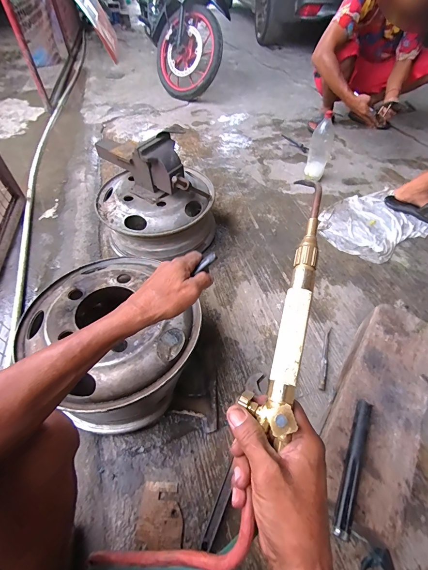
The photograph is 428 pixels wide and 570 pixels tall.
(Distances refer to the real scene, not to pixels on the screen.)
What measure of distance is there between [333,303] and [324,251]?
9.98 inches

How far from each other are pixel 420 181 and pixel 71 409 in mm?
1477

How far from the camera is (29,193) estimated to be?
4.635ft

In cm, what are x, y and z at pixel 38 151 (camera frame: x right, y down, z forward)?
(-110.5, -83.7, 174.2)

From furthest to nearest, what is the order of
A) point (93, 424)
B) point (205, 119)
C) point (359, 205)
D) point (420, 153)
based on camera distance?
point (205, 119) > point (420, 153) > point (359, 205) > point (93, 424)

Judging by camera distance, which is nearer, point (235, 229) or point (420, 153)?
point (235, 229)

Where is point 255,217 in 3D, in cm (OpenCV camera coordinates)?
(18.7, -30.4, 124.1)

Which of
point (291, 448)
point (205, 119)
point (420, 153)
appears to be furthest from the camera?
point (205, 119)

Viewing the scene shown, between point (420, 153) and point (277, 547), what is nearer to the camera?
point (277, 547)

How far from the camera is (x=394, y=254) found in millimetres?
1077

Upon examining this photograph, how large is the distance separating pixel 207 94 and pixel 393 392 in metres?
2.46

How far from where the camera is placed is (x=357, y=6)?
1283 millimetres

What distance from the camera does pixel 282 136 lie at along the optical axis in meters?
1.79

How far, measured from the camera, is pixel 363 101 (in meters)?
1.39

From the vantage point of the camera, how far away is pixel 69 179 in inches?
58.72

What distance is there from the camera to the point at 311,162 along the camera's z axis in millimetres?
1391

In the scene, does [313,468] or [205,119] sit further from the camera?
[205,119]

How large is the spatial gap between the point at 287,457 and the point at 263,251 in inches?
34.83

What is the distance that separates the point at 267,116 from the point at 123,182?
1477 mm

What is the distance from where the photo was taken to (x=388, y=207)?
1.27m

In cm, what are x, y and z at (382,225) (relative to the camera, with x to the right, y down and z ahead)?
(72.1, -25.6, 118.6)

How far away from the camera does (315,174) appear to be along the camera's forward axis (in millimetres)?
1418

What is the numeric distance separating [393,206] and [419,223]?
0.424 feet
